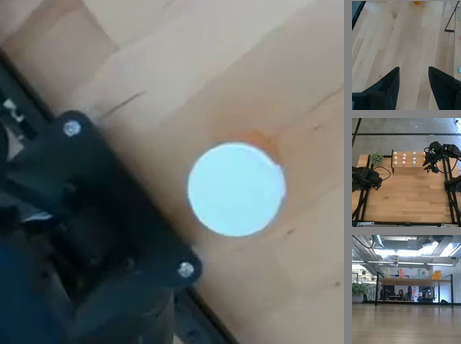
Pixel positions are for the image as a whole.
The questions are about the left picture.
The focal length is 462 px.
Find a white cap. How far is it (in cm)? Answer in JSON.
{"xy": [236, 189], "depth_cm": 22.3}
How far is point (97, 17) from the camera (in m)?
0.266
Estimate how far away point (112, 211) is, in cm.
28.0
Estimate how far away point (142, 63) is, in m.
0.271
